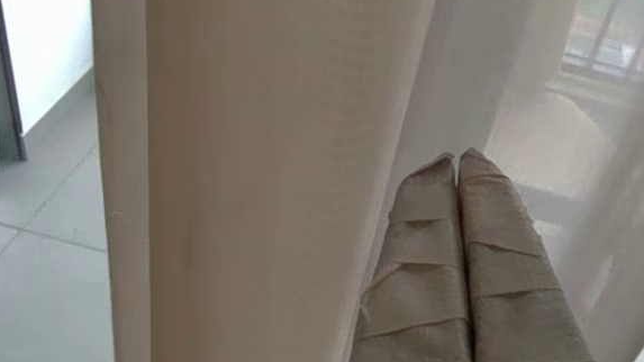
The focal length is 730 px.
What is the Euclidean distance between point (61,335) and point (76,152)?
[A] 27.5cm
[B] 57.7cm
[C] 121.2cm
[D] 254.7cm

[B]

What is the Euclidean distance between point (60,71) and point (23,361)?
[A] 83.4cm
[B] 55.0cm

[A]

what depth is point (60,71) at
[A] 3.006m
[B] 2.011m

[B]

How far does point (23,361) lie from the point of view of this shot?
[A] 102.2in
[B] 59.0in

[B]

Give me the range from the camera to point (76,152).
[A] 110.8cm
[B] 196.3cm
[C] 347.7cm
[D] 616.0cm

[B]

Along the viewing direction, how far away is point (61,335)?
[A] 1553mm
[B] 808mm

[A]

